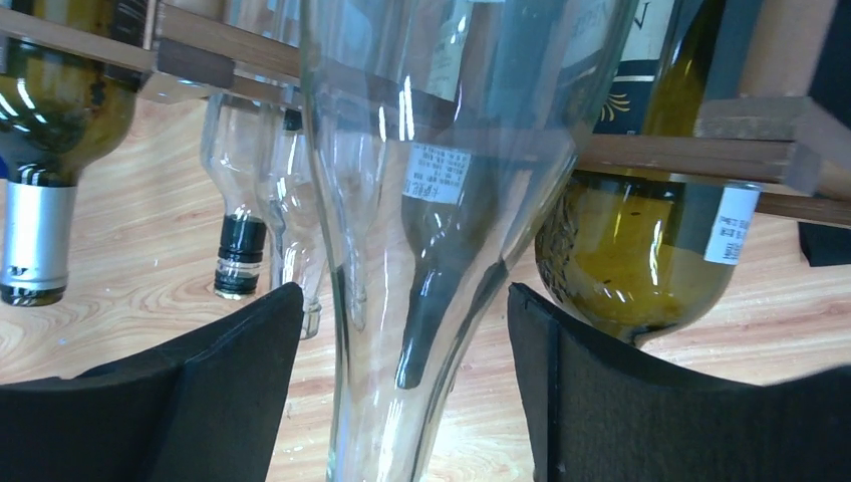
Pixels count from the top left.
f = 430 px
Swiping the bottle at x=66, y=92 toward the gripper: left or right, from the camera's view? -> right
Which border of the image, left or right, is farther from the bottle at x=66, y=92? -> right
